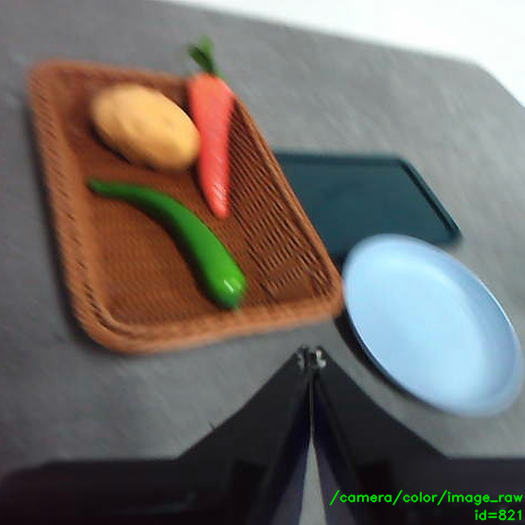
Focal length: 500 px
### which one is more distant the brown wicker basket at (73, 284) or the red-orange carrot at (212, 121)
The red-orange carrot.

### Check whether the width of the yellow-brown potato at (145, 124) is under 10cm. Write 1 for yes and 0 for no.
1

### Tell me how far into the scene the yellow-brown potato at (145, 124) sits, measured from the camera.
42.3cm.

